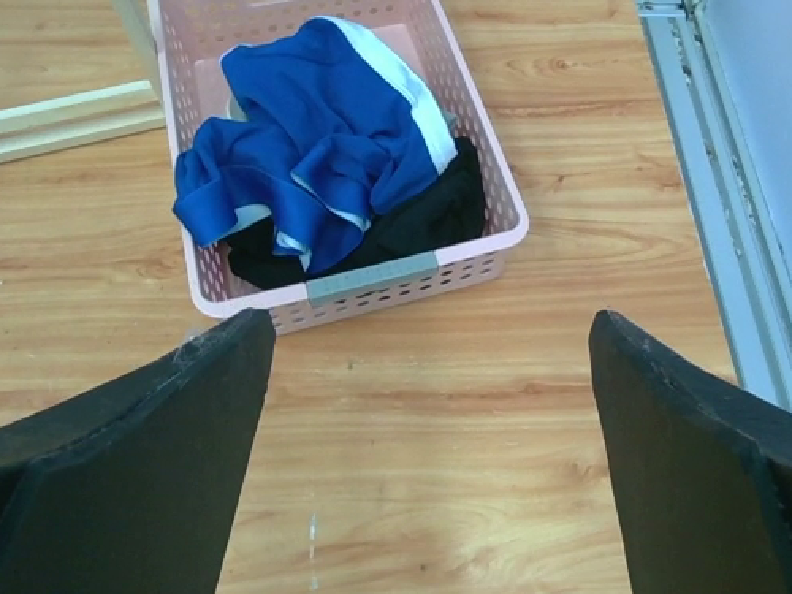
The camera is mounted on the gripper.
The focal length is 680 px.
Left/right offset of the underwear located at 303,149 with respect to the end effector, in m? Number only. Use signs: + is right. -0.096
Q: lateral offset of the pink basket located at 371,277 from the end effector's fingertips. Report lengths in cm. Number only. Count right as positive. -4.6
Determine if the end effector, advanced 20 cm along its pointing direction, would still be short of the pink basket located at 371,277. No.
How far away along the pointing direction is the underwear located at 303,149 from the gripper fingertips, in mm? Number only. 250
